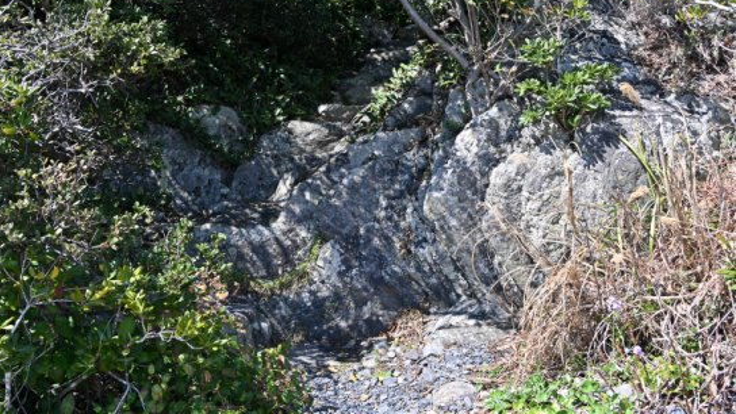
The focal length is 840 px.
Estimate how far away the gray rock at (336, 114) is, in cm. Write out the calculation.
Endpoints: (317, 110), (360, 109)
Physical size ≈ 34.8 cm
Size in pixels = sqrt((360 - 317)^2 + (110 - 109)^2) = 43 px
Depth = focal length * physical size / size in pixels = 840 * 34.8 / 43 = 679.8 cm
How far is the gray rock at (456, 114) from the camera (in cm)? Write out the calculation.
Endpoints: (460, 87), (452, 135)
Physical size ≈ 33.6 cm
Size in pixels = sqrt((460 - 452)^2 + (135 - 87)^2) = 49 px
Depth = focal length * physical size / size in pixels = 840 * 33.6 / 49 = 576.0 cm
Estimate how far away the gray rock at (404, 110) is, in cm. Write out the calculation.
Endpoints: (384, 129), (430, 97)
Physical size ≈ 41.3 cm
Size in pixels = sqrt((430 - 384)^2 + (129 - 97)^2) = 56 px
Depth = focal length * physical size / size in pixels = 840 * 41.3 / 56 = 619.5 cm
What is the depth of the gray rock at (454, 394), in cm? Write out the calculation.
Endpoints: (431, 395), (477, 393)
Physical size ≈ 24.1 cm
Size in pixels = sqrt((477 - 431)^2 + (395 - 393)^2) = 46 px
Depth = focal length * physical size / size in pixels = 840 * 24.1 / 46 = 440.1 cm
